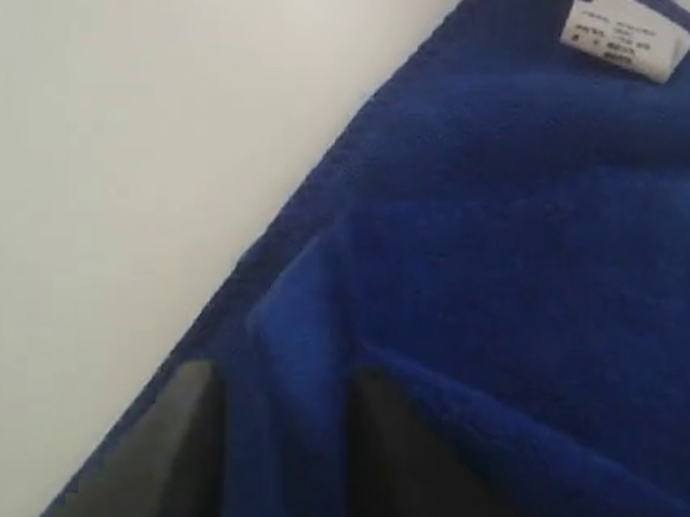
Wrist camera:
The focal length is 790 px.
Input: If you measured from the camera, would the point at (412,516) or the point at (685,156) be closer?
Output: the point at (412,516)
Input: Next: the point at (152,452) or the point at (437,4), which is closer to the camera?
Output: the point at (152,452)
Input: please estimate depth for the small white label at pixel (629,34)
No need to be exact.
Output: 182 millimetres
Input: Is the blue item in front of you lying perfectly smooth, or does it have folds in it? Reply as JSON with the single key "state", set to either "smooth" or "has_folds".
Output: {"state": "has_folds"}
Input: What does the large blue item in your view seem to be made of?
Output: It seems to be made of soft fabric.
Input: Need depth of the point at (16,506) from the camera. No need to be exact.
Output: 172 millimetres
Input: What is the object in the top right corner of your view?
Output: It is a small white tag with dark printed text on it.
